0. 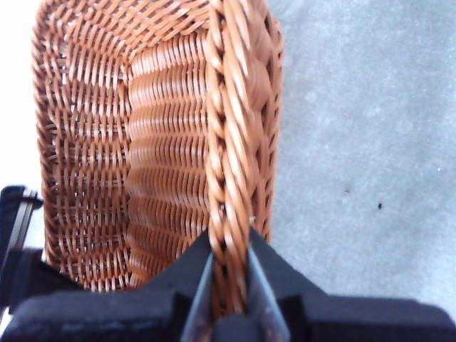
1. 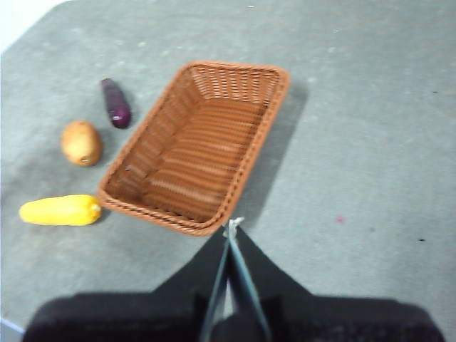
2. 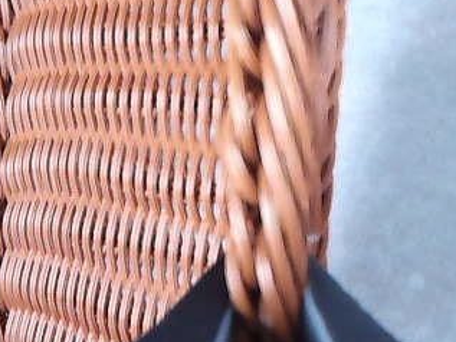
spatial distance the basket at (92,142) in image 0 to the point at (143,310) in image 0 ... 22 centimetres
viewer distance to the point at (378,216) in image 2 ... 49 centimetres
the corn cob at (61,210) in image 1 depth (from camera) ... 44 centimetres
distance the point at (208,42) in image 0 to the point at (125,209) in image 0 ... 18 centimetres
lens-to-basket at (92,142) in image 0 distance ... 25 centimetres
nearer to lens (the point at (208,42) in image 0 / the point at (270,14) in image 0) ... The point at (208,42) in image 0
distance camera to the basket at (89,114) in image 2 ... 22 centimetres
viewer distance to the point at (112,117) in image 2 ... 22 centimetres
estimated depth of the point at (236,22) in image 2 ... 11 centimetres
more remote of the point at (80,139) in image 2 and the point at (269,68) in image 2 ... The point at (80,139) in image 2
